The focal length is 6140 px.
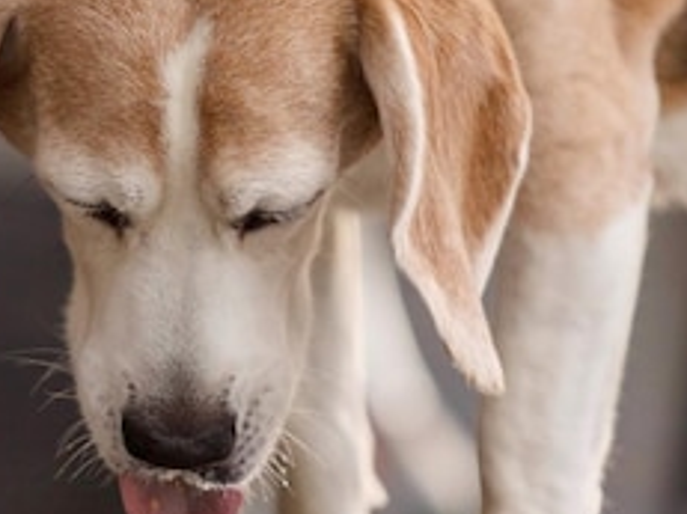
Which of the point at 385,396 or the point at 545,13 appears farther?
the point at 385,396

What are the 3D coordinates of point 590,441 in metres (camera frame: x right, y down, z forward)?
(0.19, 0.15, 4.85)

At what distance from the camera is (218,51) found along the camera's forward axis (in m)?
4.24

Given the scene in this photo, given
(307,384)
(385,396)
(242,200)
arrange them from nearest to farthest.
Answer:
(242,200)
(307,384)
(385,396)

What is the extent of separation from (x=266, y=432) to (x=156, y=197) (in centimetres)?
22

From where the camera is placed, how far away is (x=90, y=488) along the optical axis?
1057cm

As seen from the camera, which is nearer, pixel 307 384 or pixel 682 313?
pixel 307 384

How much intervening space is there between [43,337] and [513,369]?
18.6 ft

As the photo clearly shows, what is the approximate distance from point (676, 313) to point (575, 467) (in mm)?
7098

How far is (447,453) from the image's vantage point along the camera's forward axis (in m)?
10.5

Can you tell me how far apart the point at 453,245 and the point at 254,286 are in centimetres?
19

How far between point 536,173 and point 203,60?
0.66m

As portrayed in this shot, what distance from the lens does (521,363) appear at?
15.8ft

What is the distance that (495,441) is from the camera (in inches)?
189

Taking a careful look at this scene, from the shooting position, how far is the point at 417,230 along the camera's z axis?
14.6 ft

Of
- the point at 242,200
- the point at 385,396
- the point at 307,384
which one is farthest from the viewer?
the point at 385,396

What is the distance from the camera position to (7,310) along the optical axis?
10.6m

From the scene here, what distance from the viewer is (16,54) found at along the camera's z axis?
4.49 meters

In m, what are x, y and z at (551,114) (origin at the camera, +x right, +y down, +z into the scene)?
(0.16, -0.11, 4.82)

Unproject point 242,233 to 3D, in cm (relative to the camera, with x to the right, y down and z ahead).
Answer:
(-7, -2, 435)

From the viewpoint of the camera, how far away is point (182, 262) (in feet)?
14.1

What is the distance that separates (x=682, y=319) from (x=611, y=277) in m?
7.00

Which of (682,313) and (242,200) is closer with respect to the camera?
(242,200)
